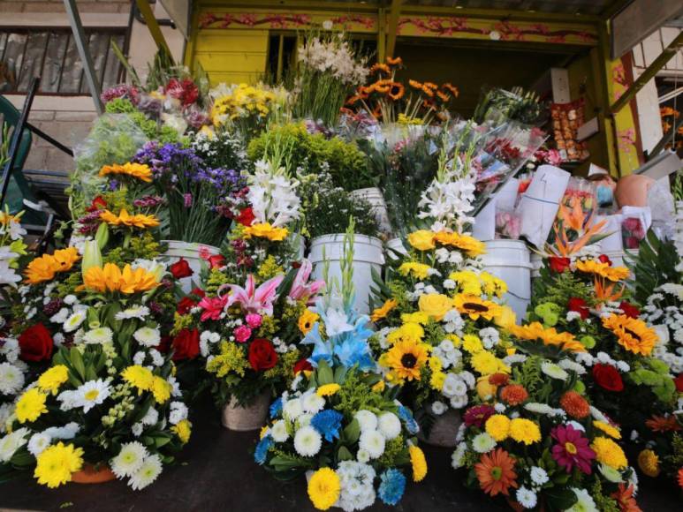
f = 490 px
(1) how far apart the yellow sunflower @ (632, 334) and the sunflower @ (129, 170)
A: 1.61 m
B: 0.57 m
C: 0.96 m
Solution: A
(2) Which is further off, the sunflower @ (129, 170) or the pink lily @ (254, 295)?
A: the sunflower
B: the pink lily
Solution: A
(3) The yellow sunflower @ (632, 334) length?
A: 0.25 m
B: 0.16 m
Solution: B
(4) Could a parallel gripper set to 0.3 m close around the terracotta flower pot @ (246, 414)?
A: Yes
B: No
Solution: A
(5) Compute the real length of the sunflower @ (129, 170).
A: 0.10 m
B: 0.06 m
C: 0.17 m
Solution: C
(6) The yellow sunflower @ (632, 334) vs the white plastic bucket @ (511, 272), which is nearer the lens?
A: the yellow sunflower
B: the white plastic bucket
Solution: A
